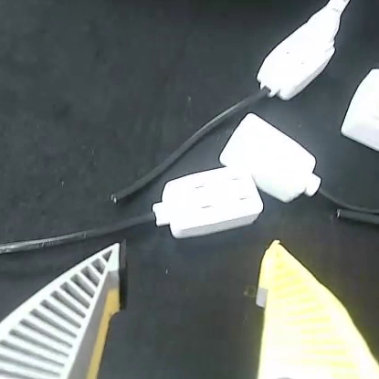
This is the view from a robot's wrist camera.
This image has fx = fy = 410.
(1) the outlet socket located at (210, 204), width
Give it in mm.
Solution: 34 mm
(2) how big is the outlet socket located at (210, 204) lengthwise
Give it in mm.
Solution: 56 mm
